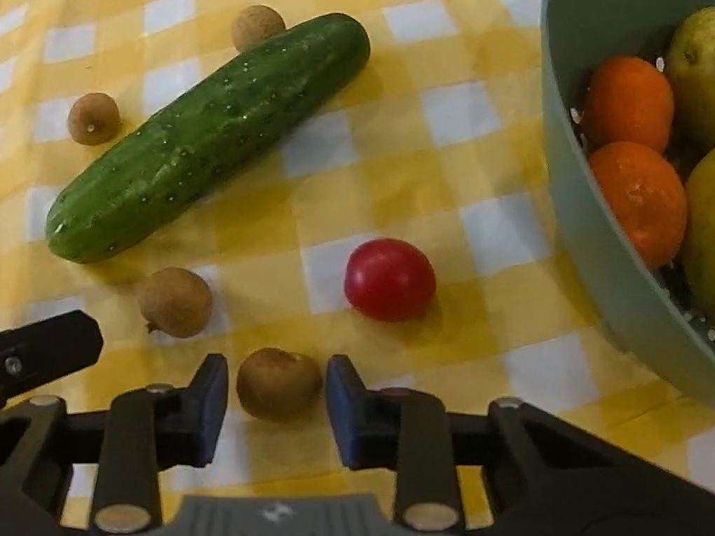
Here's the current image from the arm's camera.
(1) If the small brown fruit at (276, 382) were moved to the other side of the small red tomato at (389, 278), which way would it travel in the picture, left or right?
Solution: right
(2) Trading the positions of the small brown fruit at (276, 382) and the small red tomato at (389, 278), which of them, the small red tomato at (389, 278) or the small brown fruit at (276, 382), moves to the right?
Solution: the small brown fruit
